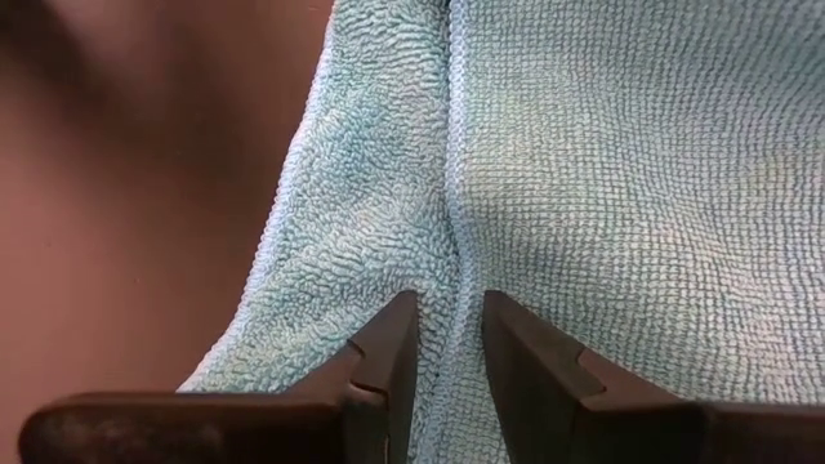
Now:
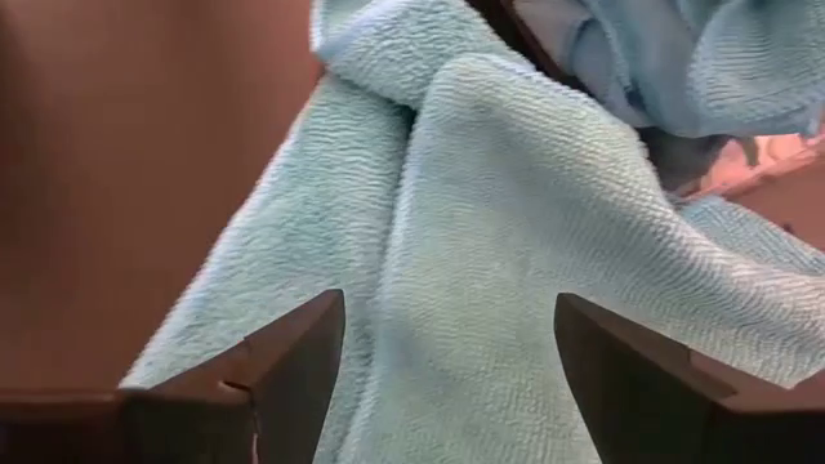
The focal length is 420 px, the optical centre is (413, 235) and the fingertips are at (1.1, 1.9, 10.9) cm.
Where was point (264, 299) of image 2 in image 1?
[343, 218]
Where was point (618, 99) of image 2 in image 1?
out of view
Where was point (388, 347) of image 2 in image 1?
[472, 236]
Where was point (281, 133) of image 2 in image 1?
[318, 46]
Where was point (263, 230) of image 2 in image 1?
[324, 145]
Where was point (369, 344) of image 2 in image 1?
[451, 239]
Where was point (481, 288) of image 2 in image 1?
[570, 148]
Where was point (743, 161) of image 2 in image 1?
out of view
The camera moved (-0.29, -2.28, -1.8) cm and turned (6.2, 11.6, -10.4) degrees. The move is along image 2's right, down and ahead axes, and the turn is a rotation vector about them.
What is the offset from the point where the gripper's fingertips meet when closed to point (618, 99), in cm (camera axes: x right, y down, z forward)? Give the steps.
Same point in image 1: out of view, so can't triangulate
Depth by eye ≈ 15.5 cm
Right of the camera = (x - centre x) × depth / focal length = (618 - 413) × 15.5 / 420 = 7.6 cm
Down from the camera = (y - centre y) × depth / focal length = (99 - 235) × 15.5 / 420 = -5.0 cm
Offset = (right, down, depth) - fingertips = (7.6, -5.0, 15.5) - (1.1, 1.9, 10.9) = (6.5, -6.9, 4.6) cm
Between the fingers? no
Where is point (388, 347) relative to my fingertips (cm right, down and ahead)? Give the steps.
Same point in image 1: (472, 236)
Lens distortion: small
With the camera's turn undone = (472, 236) rotated by (-6.2, -11.6, 10.4) degrees = (382, 284)
Disparity in y = 284 - 347 = -63 px
Pixels from centre = 284 - 235 = 49 px
Depth = (focal length × move down - pixels from centre × move ahead) / disparity = (420 × (-2.28) - 49 × (-1.8)) / (-63) = (-957.6 - (-88.2)) / (-63) = -869.4 / (-63) = 13.8 cm
Right of the camera = (x - centre x) × depth / focal length = (388 - 413) × 13.8 / 420 = -0.8 cm
Down from the camera = (y - centre y) × depth / focal length = (347 - 235) × 13.8 / 420 = 3.7 cm
Offset = (right, down, depth) - fingertips = (-0.8, 3.7, 13.8) - (1.1, 1.9, 10.9) = (-1.9, 1.8, 2.9) cm
Between the fingers? no
